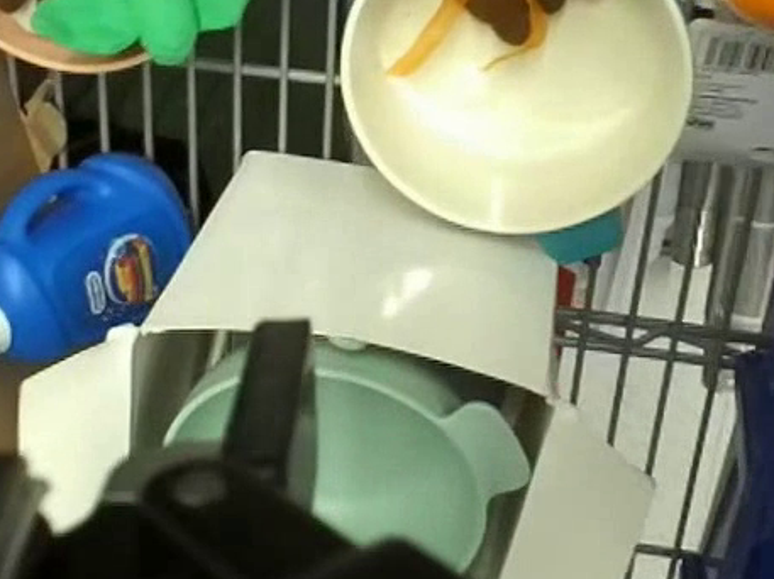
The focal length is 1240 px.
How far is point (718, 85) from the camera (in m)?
0.47
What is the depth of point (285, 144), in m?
0.53
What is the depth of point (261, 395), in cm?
13.3
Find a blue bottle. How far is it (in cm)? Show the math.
Location: (71, 264)
Edges: (6, 353), (149, 164)
Apparent span = √((149 - 6)² + (353 - 164)²) = 237 px
True span ≈ 9.5 cm
Distance from the camera = focal length · true span / apparent span = 1240 · 9.5 / 237 = 49.7 cm
